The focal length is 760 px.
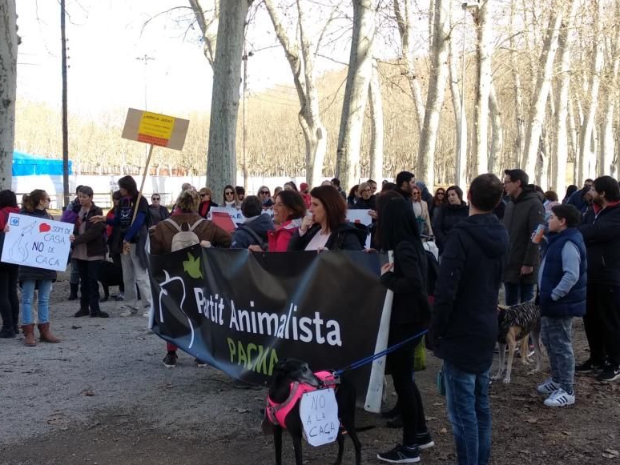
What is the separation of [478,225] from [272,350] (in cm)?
241

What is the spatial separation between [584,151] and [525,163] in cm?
1154

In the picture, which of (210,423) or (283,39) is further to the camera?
(283,39)

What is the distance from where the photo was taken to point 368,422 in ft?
20.9

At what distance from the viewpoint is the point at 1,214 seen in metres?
9.67

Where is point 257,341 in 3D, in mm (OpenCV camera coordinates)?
(-453, 942, 6591)

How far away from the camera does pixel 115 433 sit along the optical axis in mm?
6267

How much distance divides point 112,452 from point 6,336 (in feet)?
15.8

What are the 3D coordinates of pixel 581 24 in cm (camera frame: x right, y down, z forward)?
(1056, -808, 2965)

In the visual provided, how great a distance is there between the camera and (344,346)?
5.89 meters

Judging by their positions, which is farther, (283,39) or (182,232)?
(283,39)

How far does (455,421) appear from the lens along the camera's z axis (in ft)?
15.9

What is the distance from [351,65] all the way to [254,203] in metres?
11.6

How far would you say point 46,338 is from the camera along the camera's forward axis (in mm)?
9632

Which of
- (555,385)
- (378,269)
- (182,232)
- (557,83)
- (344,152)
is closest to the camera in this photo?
(378,269)

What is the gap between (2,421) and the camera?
658 centimetres

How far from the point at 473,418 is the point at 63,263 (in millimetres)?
6302

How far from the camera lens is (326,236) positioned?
20.6 feet

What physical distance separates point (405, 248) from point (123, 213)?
7.27 meters

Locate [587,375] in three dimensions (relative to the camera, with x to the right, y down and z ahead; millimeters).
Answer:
(2932, 1515, 8031)

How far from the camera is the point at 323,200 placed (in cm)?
597

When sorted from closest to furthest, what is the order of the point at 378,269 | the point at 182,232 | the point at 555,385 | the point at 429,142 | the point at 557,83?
the point at 378,269 → the point at 555,385 → the point at 182,232 → the point at 429,142 → the point at 557,83
